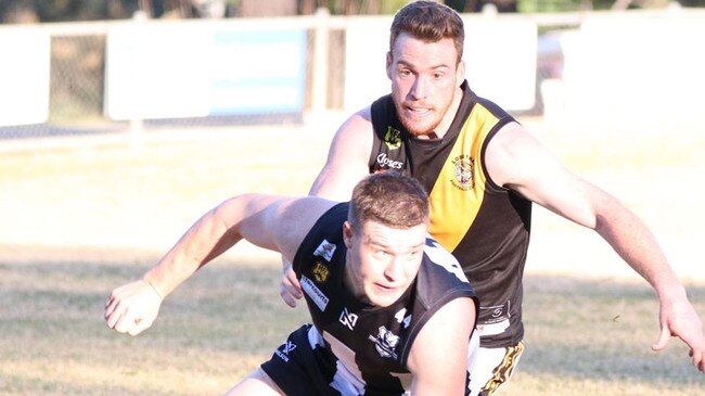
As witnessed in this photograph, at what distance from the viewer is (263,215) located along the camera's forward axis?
927 centimetres

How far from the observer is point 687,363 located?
15805 millimetres

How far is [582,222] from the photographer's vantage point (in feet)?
31.6

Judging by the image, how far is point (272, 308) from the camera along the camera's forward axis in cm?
1889

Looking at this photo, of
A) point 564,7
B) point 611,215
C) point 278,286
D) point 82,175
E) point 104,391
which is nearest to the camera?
point 611,215

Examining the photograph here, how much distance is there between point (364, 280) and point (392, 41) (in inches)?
77.2

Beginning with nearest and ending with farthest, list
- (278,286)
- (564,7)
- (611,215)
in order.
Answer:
(611,215)
(278,286)
(564,7)

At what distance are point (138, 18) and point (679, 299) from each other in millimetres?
25375

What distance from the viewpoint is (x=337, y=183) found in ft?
33.3

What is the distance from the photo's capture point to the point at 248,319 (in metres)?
18.1

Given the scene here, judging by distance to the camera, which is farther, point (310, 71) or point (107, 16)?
point (107, 16)

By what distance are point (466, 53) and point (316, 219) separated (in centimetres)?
2752

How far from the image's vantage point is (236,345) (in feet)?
54.3

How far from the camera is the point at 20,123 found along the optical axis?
105 ft

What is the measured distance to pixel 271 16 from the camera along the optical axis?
144ft

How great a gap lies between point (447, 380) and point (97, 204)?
22.4 m

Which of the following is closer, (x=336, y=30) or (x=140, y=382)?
(x=140, y=382)

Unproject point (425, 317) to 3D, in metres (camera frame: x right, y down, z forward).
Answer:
(0.21, 0.35, 8.08)

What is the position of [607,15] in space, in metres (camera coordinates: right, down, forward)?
(3.63, -2.59, 39.56)

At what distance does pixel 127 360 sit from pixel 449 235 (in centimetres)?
582

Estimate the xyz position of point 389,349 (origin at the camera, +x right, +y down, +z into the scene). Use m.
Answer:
(0.11, 0.46, 8.49)

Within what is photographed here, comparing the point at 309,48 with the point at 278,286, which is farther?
the point at 309,48

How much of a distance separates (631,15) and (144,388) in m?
25.9
